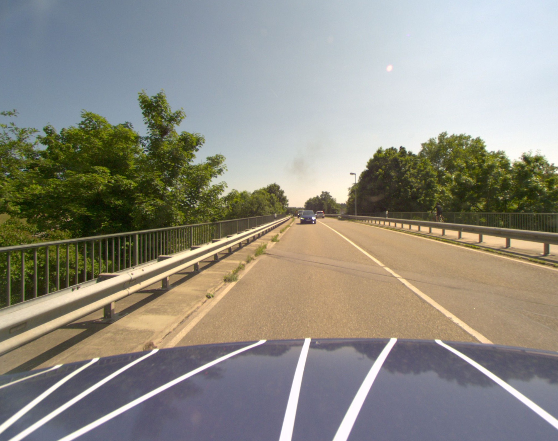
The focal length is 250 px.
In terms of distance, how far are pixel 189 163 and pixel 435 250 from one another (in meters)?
10.3

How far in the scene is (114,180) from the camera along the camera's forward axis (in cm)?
892

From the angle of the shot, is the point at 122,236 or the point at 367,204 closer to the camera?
the point at 122,236

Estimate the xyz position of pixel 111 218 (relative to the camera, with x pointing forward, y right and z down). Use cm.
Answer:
(965, -578, -10)

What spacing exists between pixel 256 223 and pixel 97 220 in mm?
9808

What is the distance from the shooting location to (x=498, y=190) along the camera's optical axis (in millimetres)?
17375

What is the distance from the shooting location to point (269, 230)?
18.2m

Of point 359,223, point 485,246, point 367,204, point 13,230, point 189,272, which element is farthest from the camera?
point 367,204

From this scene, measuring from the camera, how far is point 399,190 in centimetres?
3406

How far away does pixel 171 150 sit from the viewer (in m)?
12.0

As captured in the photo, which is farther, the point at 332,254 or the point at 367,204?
the point at 367,204

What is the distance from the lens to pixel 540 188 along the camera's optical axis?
15475mm

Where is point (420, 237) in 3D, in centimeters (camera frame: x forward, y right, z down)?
(1198, 714, 85)

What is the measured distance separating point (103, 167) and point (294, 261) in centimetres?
723

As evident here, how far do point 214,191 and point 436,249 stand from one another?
882cm

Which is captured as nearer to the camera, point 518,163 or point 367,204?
point 518,163

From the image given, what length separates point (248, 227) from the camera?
1562 centimetres

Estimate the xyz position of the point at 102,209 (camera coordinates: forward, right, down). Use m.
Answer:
(9.37, -5.89, -0.40)

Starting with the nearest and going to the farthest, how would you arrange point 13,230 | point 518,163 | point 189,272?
point 189,272 < point 13,230 < point 518,163

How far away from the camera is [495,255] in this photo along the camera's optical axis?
701cm

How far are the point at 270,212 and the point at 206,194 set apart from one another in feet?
128

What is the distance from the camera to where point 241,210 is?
4948 centimetres

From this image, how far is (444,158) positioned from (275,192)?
37.7 meters
